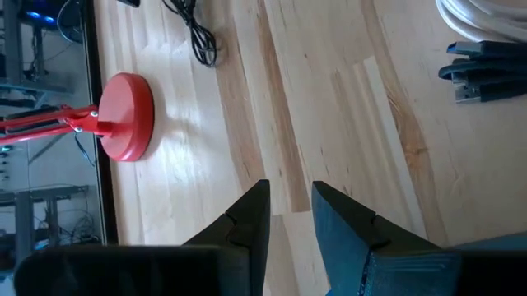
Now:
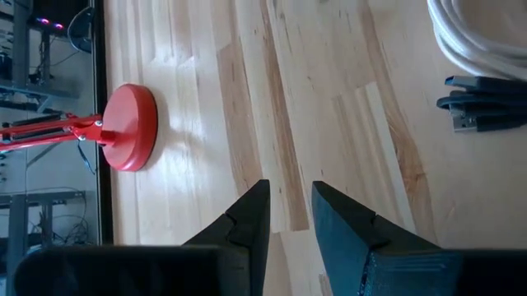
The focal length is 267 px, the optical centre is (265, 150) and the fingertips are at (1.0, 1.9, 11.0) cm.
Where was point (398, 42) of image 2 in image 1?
[397, 12]
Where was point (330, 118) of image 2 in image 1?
[328, 96]
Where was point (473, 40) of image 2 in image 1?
[477, 4]
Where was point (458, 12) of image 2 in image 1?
out of view
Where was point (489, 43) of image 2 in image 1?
[493, 6]
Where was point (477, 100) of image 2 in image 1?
[480, 67]
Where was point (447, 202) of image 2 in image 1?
[450, 176]
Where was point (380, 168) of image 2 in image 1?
[380, 144]
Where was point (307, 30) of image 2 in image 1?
[302, 5]
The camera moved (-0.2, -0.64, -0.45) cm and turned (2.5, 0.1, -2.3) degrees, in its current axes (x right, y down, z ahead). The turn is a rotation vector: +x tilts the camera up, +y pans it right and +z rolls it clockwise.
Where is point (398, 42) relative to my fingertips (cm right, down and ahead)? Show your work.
In image 1: (397, 12)
Lens distortion: small
Without the rotation = (397, 12) rotated by (-2.5, -0.1, 2.3) degrees = (399, 32)
Disparity in y = 32 - 42 = -10 px
Pixels from centre = 32 - 150 = -118 px
Depth = (focal length * move down - pixels from centre * move ahead) / disparity = (267 * (-0.64) - (-118) * (-0.45)) / (-10) = (-170.88 - 53.1) / (-10) = -223.98 / (-10) = 22.4 cm
Right of the camera ≈ 11.3 cm
Down from the camera ≈ -9.2 cm
From the fingertips = (right, down, depth) - fingertips = (11.3, -9.2, 22.4) - (1.0, 1.9, 11.0) = (10.3, -11.1, 11.4) cm
Would closing now pinch that exact spot? no
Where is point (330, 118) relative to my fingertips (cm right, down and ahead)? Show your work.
In image 1: (328, 96)
Lens distortion: small
Without the rotation = (328, 96) rotated by (-2.5, -0.1, 2.3) degrees = (329, 111)
Disparity in y = 111 - 118 = -7 px, too small to triangulate
Depth ≈ 25.6 cm
Right of the camera = (x - centre x) * depth / focal length = (330 - 265) * 25.6 / 267 = 6.2 cm
Down from the camera = (y - centre y) * depth / focal length = (118 - 150) * 25.6 / 267 = -3.1 cm
From the fingertips = (right, down, depth) - fingertips = (6.2, -3.1, 25.6) - (1.0, 1.9, 11.0) = (5.2, -5.0, 14.6) cm
Would closing now pinch that exact spot? no
